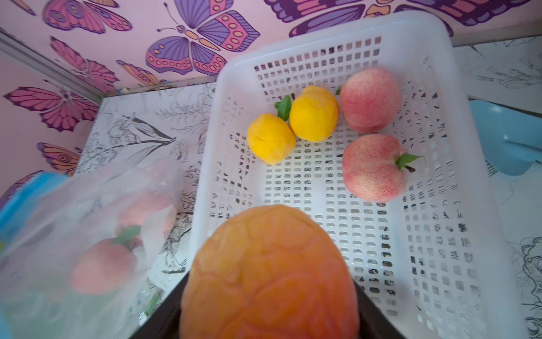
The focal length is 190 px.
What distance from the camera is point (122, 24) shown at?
377 millimetres

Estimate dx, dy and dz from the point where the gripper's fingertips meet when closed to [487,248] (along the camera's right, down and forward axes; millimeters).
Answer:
(160, 5, 43)

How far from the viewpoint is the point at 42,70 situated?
510 millimetres

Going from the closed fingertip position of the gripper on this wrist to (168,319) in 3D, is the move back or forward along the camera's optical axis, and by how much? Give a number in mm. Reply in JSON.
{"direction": "back", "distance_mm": 31}

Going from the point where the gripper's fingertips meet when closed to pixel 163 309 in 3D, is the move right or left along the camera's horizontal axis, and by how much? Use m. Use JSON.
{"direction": "left", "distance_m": 0.037}

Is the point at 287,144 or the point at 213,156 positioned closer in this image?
the point at 213,156

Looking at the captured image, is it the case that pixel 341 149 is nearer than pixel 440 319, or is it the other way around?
pixel 440 319

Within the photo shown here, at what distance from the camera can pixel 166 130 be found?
1.458ft

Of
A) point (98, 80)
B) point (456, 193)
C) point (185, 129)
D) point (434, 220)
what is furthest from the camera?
point (98, 80)

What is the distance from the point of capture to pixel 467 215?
14.9cm

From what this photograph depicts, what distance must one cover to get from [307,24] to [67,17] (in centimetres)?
47.7

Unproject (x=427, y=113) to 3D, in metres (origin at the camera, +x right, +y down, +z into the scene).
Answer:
(0.166, -0.051, 0.196)

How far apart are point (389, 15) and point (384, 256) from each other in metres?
0.263

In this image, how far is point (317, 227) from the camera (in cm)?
6.7

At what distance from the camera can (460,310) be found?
153 mm

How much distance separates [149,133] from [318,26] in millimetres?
422

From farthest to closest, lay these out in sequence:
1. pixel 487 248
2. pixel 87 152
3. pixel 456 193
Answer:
pixel 87 152 > pixel 456 193 > pixel 487 248

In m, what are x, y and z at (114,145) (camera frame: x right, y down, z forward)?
(-0.394, -0.051, 0.496)

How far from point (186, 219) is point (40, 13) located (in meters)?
0.488

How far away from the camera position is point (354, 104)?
0.776ft

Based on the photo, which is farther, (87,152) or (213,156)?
(87,152)

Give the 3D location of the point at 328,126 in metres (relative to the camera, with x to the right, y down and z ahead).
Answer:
(0.083, -0.049, 0.253)

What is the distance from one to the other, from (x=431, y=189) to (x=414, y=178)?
0.096 ft

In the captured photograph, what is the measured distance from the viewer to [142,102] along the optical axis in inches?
19.99

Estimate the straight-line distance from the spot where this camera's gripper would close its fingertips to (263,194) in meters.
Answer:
0.216

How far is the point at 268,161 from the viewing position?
277mm

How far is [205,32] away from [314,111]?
0.907 feet
